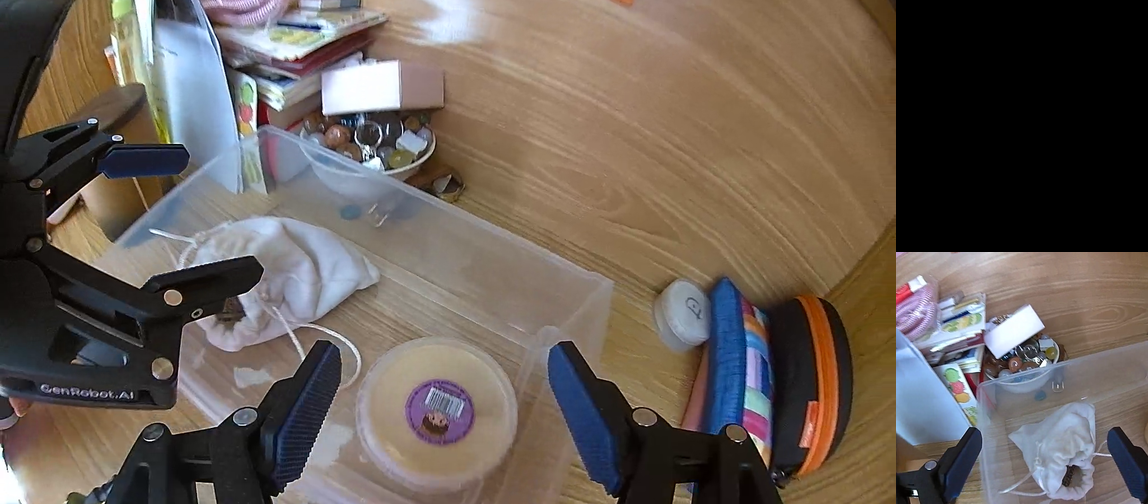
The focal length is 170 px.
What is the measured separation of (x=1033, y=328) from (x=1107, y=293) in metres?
0.164

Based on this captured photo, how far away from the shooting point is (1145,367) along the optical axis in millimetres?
209

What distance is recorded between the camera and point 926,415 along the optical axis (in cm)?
19.3

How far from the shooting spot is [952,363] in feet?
0.557

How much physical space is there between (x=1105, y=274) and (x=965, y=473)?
1.018 feet

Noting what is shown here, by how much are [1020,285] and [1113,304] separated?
169 millimetres

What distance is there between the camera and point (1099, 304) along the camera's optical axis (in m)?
0.259

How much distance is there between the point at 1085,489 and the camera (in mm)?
129

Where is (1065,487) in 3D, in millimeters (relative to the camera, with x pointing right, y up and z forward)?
(34, -93, 123)

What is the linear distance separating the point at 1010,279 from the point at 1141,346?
7.91 inches

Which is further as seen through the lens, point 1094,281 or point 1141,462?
point 1094,281

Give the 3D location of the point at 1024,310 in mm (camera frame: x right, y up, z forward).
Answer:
(1, 77, 189)

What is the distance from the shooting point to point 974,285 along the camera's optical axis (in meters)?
0.218

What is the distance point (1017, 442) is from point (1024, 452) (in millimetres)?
22

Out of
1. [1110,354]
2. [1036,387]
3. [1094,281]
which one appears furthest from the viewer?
[1094,281]

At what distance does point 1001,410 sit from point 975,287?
17.7cm

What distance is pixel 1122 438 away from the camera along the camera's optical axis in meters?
0.084

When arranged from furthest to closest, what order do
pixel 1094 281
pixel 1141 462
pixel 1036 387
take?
pixel 1094 281 → pixel 1036 387 → pixel 1141 462

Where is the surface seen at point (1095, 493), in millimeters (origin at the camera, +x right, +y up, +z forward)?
(73, -122, 140)

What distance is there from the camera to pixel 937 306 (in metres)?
0.168

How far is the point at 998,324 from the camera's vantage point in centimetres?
20.2

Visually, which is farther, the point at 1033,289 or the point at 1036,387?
the point at 1033,289

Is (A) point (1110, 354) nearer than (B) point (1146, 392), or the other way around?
(A) point (1110, 354)
